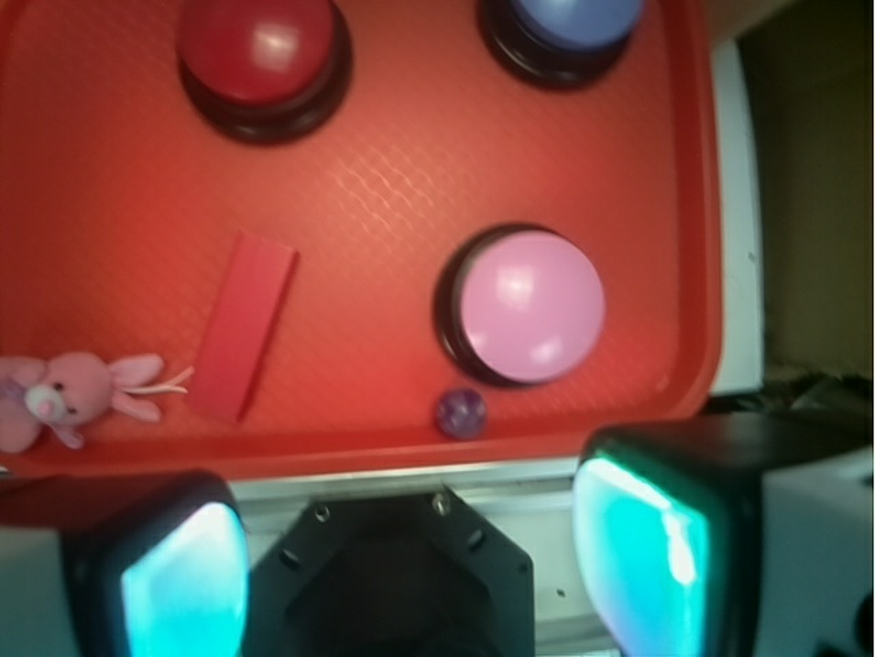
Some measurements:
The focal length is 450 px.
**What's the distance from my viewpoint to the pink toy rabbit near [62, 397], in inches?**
7.7 in

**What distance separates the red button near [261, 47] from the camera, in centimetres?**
18.9 cm

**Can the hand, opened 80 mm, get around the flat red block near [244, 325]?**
yes

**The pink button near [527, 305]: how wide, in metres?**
0.072 m

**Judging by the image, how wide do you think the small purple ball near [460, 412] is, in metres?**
0.025 m

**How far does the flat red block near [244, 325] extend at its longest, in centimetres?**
9.1 cm

